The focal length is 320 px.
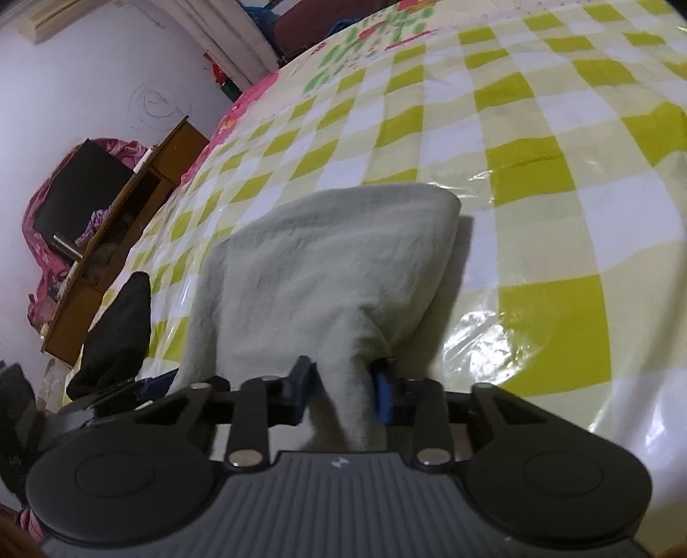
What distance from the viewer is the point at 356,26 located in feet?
2.651

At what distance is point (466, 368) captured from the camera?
0.132 meters

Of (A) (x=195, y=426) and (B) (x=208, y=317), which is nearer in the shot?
(A) (x=195, y=426)

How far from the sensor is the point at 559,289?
0.397 ft

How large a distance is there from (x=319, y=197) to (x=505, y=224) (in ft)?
0.358

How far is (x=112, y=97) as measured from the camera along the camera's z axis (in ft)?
4.695

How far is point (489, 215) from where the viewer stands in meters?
0.166

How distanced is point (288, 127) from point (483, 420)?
535 mm

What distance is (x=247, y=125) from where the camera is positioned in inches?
27.03

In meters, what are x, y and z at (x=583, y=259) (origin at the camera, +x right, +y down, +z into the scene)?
(0.117, -0.013, 0.119)

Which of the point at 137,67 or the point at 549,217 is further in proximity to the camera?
the point at 137,67

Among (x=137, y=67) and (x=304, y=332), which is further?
(x=137, y=67)

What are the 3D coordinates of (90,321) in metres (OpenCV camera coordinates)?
(-1.046, 0.149, 1.060)

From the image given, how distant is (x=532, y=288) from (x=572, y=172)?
8.3 centimetres

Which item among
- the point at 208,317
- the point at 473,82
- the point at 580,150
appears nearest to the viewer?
the point at 580,150

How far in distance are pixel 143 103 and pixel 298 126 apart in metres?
1.979

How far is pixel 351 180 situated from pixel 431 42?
321 millimetres

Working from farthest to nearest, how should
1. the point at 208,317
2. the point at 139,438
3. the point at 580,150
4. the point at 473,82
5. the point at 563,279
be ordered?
the point at 473,82 → the point at 208,317 → the point at 580,150 → the point at 563,279 → the point at 139,438

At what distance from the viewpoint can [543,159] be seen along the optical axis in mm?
160

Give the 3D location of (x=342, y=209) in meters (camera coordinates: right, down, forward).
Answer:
(0.004, -0.043, 0.176)

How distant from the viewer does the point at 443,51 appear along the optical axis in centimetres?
32.8

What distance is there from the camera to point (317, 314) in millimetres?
153

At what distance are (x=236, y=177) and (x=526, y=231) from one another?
436mm
